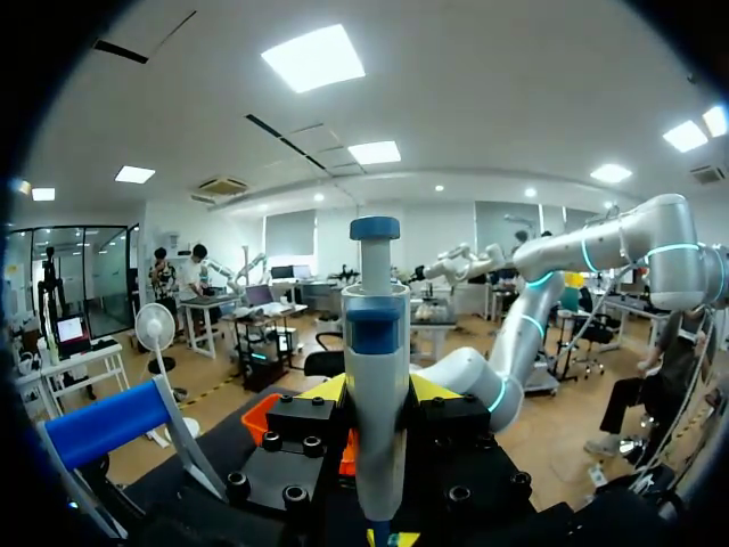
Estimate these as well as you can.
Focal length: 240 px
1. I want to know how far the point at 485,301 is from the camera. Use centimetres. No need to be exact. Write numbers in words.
four hundred seventy-two centimetres
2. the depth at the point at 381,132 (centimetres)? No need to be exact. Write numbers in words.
two hundred thirty-two centimetres
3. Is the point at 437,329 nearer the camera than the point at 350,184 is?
yes
